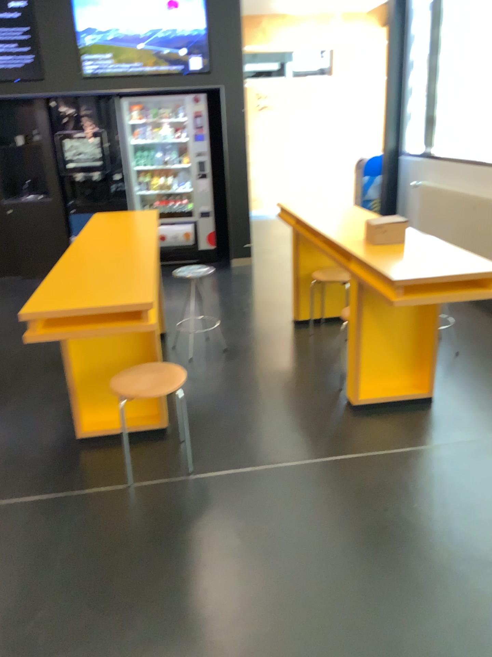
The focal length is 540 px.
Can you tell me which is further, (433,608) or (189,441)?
(189,441)

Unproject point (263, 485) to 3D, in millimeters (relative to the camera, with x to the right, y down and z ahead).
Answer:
(86, 740, 2447)

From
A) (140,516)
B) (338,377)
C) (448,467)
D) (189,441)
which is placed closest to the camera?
(140,516)

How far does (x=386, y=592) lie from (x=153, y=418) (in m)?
1.45

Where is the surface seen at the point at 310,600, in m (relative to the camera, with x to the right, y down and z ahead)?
(0.22, 0.95, 1.85)

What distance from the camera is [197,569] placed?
6.55 feet

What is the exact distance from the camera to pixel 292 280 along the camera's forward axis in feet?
13.5

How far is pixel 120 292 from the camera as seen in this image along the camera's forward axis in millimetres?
2297

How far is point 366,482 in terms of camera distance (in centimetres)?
243

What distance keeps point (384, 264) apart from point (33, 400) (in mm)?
2252

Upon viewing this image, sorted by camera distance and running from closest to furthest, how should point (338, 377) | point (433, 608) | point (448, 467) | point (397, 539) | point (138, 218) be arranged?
point (433, 608)
point (397, 539)
point (448, 467)
point (338, 377)
point (138, 218)

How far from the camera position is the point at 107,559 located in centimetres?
206

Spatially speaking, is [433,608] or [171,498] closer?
[433,608]

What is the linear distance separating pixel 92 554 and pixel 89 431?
84cm

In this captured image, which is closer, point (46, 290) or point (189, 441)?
point (46, 290)

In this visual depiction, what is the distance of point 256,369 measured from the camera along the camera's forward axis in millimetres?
3586

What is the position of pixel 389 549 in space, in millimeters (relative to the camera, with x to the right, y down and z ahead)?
(549, 864, 2053)

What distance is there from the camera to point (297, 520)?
2.22 meters

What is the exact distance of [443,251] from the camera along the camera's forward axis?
2686 mm

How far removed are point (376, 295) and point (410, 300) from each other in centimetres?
55

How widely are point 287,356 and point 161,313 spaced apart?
1.31 m

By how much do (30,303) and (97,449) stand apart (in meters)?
0.92

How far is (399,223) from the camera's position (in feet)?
9.38
